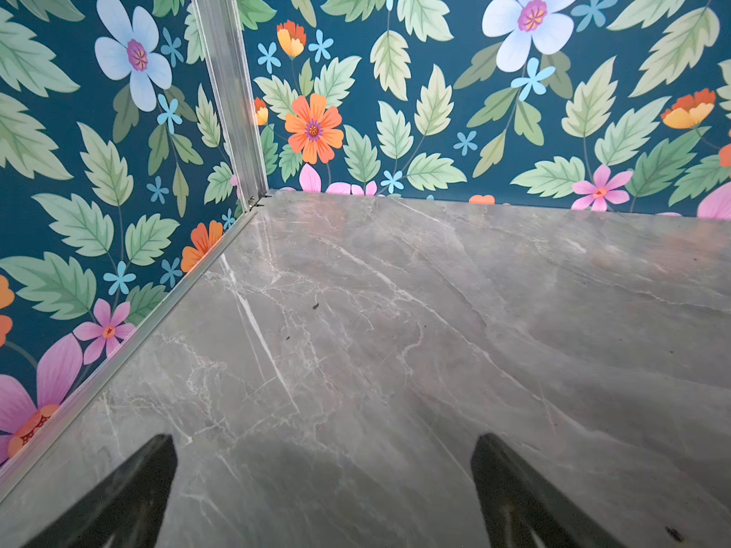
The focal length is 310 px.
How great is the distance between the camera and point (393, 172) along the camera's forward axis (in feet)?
1.48

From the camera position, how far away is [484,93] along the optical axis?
0.38m

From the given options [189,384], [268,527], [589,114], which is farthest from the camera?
[589,114]

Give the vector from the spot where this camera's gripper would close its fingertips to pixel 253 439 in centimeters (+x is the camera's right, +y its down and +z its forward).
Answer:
(-5.7, 4.4, 8.8)

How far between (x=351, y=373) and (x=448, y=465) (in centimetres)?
7.8

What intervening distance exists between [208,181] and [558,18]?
43.7 cm

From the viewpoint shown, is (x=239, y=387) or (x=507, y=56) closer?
(x=239, y=387)

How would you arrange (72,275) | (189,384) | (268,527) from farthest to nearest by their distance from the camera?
(72,275) > (189,384) > (268,527)

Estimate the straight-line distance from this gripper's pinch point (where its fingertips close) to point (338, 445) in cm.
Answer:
10.0

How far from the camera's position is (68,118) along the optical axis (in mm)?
228

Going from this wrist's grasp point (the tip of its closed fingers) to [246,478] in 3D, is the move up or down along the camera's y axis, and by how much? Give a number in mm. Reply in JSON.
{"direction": "down", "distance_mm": 57}

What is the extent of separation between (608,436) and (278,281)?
260 millimetres

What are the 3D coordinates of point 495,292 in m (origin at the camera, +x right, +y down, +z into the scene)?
(0.112, 0.016, 0.287)

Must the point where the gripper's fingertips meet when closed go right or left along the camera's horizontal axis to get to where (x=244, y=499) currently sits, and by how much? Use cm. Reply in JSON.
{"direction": "left", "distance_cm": 5.3}

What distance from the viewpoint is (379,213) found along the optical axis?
397 millimetres

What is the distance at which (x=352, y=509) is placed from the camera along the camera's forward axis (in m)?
0.16

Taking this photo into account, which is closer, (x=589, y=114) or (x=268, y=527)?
(x=268, y=527)

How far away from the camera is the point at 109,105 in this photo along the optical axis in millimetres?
260

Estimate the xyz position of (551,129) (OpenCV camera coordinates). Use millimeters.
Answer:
(216, -159, 395)

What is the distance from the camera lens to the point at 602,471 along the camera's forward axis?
18.1 cm

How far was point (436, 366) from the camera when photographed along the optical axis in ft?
0.74

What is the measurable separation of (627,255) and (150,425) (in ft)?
1.42

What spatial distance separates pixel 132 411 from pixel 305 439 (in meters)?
0.12

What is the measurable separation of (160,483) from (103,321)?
0.28 meters

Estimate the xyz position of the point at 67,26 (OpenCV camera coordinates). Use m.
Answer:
(-0.243, -0.190, 0.221)

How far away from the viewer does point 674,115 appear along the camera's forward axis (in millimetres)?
372

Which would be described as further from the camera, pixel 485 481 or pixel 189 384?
pixel 189 384
